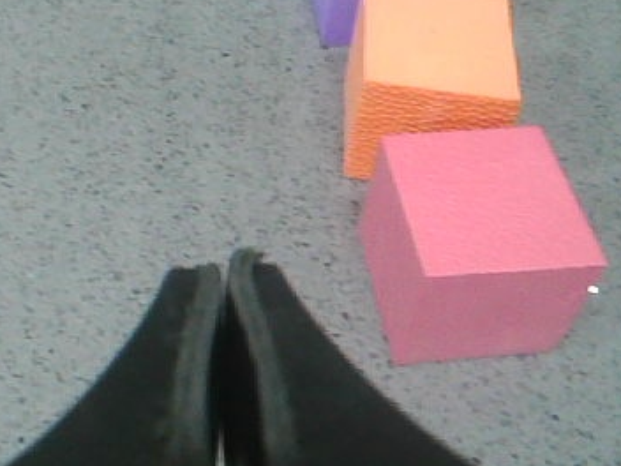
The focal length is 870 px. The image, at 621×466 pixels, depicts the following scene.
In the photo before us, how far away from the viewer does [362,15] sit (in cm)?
35.5

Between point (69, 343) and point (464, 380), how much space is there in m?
0.143

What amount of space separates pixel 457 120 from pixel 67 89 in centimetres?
17.7

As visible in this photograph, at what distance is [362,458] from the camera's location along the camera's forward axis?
7.1cm

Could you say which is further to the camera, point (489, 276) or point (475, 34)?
point (475, 34)

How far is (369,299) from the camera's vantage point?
34.3cm

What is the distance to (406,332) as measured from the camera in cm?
31.0

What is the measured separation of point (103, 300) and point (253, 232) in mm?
66

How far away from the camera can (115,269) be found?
0.337 metres

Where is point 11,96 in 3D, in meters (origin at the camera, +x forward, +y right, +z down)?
(0.383, -0.136, -0.062)

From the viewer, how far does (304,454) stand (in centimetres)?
7.1

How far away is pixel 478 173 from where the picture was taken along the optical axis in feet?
1.008

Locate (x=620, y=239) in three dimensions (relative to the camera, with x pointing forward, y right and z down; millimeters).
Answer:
(373, 124, 1)

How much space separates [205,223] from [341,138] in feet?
0.252

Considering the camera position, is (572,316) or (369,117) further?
(369,117)

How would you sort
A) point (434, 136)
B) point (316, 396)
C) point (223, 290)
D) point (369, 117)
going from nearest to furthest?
1. point (316, 396)
2. point (223, 290)
3. point (434, 136)
4. point (369, 117)

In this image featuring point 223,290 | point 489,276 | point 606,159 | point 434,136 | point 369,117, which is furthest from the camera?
point 606,159

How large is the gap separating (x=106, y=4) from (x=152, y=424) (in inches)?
15.17

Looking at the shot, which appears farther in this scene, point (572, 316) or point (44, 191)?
point (44, 191)

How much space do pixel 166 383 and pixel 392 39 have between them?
27.8 centimetres

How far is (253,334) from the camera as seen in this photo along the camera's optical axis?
0.094 metres

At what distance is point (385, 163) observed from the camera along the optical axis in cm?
31.2

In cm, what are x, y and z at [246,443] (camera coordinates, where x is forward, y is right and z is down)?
(9.9, -0.7, 2.3)
